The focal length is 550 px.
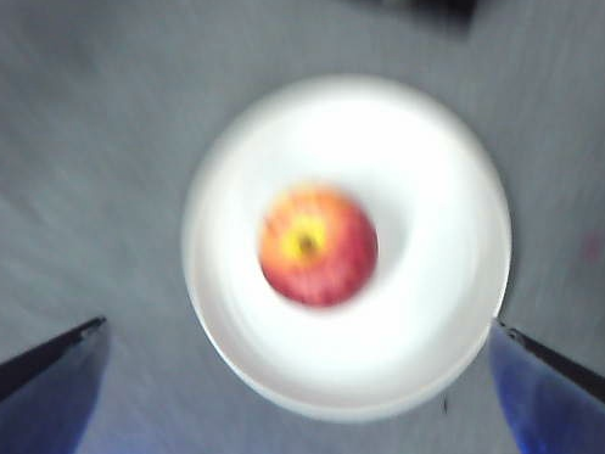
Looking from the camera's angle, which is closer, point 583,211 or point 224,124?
point 583,211

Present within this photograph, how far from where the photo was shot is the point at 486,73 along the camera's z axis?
15.07 inches

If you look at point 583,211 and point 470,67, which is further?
point 470,67

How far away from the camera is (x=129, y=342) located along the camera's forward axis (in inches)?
14.57

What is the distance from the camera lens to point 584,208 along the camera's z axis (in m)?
0.351

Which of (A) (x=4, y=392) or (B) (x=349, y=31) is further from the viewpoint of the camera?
(B) (x=349, y=31)

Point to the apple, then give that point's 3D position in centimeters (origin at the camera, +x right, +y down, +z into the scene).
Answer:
(317, 242), at (0.8, 0.9, 30.8)

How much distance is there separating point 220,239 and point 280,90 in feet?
0.392

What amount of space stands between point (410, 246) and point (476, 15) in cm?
17.6

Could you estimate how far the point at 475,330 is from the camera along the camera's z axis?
33.1cm

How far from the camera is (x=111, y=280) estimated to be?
382mm

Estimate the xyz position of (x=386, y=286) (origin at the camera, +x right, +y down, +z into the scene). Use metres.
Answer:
(0.055, 0.039, 0.356)

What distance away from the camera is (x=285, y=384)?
346mm

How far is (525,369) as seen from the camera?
0.307ft

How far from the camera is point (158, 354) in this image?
36.6 centimetres

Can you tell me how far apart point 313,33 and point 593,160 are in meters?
0.214

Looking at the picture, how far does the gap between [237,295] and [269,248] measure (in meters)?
0.063

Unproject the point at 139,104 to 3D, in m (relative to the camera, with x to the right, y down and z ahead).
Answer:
(-0.122, -0.092, 0.413)
